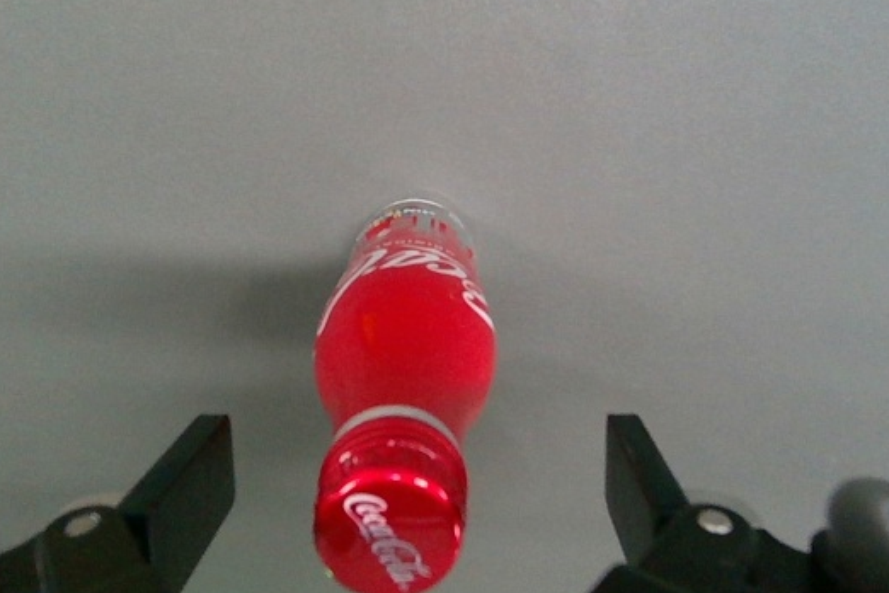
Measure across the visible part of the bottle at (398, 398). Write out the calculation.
Physical size ≈ 3.9 cm
Edges: (320, 398), (485, 399)
Size in pixels = sqrt((485 - 320)^2 + (399 - 398)^2) = 165 px
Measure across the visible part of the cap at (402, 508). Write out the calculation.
Physical size ≈ 2.4 cm
Edges: (317, 496), (463, 518)
Size in pixels = sqrt((463 - 317)^2 + (518 - 496)^2) = 148 px
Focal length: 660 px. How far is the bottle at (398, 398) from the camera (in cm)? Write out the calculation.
Distance from the camera = focal length * physical size / size in pixels = 660 * 3.9 / 165 = 15.6 cm
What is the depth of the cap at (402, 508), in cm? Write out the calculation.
Distance from the camera = focal length * physical size / size in pixels = 660 * 2.4 / 148 = 10.7 cm
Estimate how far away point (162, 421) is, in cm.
29.9
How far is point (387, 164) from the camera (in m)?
0.283
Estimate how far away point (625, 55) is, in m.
0.281
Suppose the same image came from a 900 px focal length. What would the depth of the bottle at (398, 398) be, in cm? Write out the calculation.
Distance from the camera = focal length * physical size / size in pixels = 900 * 3.9 / 165 = 21.3 cm
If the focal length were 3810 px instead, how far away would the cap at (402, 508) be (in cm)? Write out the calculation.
Distance from the camera = focal length * physical size / size in pixels = 3810 * 2.4 / 148 = 61.8 cm
